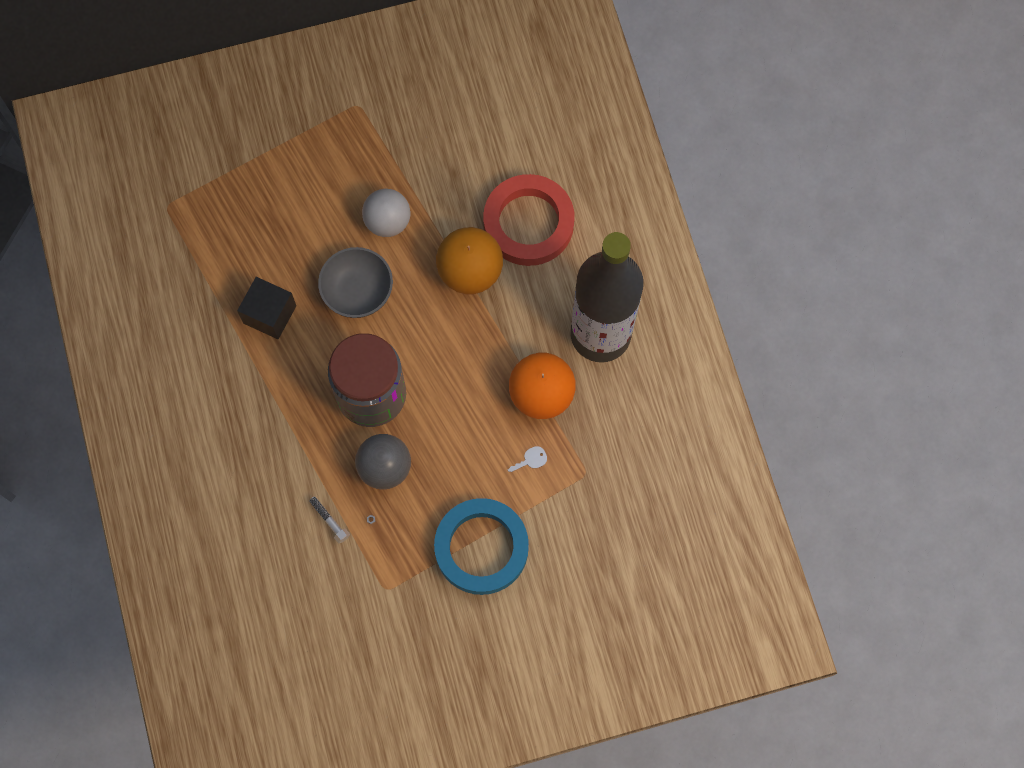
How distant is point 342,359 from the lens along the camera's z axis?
1883mm

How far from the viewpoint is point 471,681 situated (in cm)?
190.1

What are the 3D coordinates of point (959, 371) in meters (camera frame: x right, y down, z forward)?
(0.814, -0.023, 2.957)

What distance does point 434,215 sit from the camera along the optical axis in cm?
206.6

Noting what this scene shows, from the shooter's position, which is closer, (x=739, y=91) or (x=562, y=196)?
(x=562, y=196)

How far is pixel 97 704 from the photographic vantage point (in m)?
2.784

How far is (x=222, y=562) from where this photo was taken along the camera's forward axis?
6.364 ft

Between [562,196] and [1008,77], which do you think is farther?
[1008,77]

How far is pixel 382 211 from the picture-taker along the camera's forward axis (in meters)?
2.003

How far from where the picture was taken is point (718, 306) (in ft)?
9.812

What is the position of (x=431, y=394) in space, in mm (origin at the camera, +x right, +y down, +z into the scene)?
(-99, 13, 1998)

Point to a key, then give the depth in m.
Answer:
(532, 459), 1.972 m

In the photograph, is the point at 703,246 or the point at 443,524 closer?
the point at 443,524

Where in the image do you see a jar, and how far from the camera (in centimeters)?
(367, 380), 187.6 centimeters

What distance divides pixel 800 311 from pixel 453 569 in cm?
128.0

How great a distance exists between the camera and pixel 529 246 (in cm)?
202.9

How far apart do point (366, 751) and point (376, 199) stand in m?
0.665

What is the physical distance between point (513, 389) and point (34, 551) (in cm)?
127.6

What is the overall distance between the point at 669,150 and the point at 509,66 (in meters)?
1.000
